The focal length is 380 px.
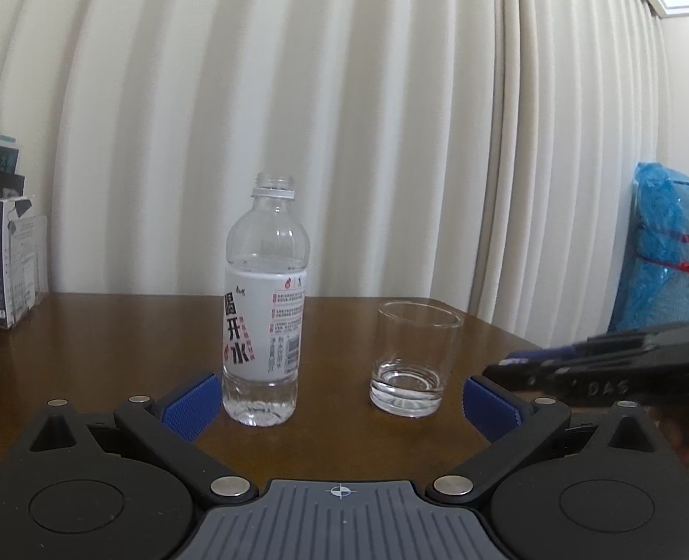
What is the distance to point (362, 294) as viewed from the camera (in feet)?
2.34

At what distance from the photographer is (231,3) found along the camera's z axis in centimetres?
50.4

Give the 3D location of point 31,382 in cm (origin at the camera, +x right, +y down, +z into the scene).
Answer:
(-27.1, 8.5, 23.4)

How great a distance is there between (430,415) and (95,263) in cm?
53.2

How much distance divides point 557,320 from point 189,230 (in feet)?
3.14

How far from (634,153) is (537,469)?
1461 mm

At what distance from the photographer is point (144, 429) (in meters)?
0.07

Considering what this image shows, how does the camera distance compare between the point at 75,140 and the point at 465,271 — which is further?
the point at 465,271

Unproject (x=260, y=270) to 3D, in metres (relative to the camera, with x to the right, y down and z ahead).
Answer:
(-0.053, -0.006, 0.234)

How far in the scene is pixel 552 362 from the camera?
0.18m

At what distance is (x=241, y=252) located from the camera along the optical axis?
23.7 cm

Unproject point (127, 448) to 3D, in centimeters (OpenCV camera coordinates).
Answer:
(-5.6, 4.2, 7.8)

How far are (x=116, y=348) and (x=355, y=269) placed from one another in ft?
1.50

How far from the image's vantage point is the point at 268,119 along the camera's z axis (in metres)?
0.58

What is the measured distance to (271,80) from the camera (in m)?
0.57

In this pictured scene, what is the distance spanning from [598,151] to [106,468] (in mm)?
1208

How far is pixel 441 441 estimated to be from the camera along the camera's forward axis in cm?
26.9

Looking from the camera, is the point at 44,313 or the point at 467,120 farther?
the point at 467,120

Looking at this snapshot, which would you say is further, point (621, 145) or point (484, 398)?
point (621, 145)

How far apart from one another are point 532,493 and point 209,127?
625 mm

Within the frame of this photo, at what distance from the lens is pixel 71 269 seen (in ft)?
1.56

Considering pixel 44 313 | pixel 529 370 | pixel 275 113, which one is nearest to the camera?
pixel 529 370

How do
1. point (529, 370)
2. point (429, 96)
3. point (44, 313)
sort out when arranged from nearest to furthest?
1. point (529, 370)
2. point (44, 313)
3. point (429, 96)
